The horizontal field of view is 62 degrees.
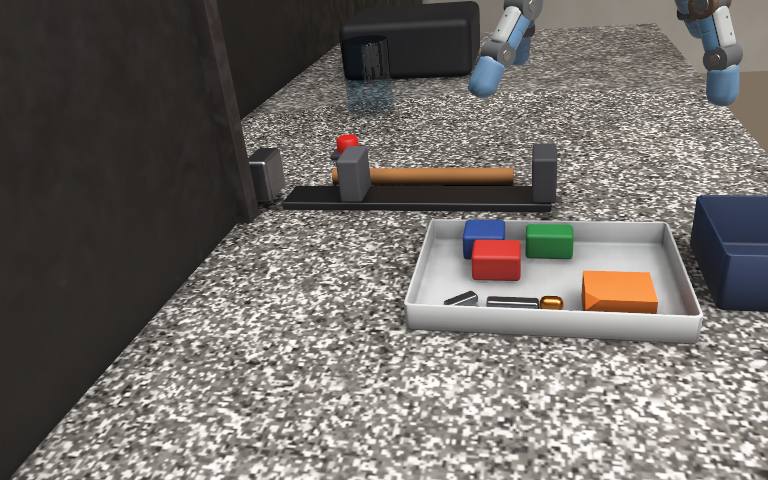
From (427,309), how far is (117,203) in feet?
1.024

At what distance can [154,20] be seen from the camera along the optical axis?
66.4 centimetres

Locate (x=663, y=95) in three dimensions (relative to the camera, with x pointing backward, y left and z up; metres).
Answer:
(-1.187, -0.519, 0.268)

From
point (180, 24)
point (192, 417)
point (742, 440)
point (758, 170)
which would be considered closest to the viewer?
point (742, 440)

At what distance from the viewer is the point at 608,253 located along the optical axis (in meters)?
0.698

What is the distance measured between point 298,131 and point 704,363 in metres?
0.844

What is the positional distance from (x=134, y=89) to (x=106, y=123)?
5.9 centimetres

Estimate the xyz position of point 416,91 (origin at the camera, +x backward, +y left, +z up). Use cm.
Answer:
(-136.7, -7.0, 31.8)

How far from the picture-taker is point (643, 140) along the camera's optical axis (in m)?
0.995

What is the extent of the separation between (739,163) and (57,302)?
2.811ft

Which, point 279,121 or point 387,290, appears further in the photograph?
point 279,121

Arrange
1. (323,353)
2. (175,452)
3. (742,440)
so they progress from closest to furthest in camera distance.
(742,440) → (175,452) → (323,353)

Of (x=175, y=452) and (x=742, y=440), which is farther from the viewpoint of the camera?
(x=175, y=452)

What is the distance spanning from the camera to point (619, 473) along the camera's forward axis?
0.443 metres

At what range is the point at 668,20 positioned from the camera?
14.492ft

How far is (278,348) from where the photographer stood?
60.5cm

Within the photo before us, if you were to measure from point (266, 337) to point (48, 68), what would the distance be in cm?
30.1

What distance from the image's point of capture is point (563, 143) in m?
1.015

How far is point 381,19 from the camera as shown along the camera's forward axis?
1.443m

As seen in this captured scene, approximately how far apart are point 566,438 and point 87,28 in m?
0.528

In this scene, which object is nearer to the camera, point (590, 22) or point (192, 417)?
point (192, 417)

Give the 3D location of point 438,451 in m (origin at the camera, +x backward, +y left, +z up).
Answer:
(-0.475, -0.040, -0.157)

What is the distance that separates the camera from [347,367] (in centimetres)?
57.1
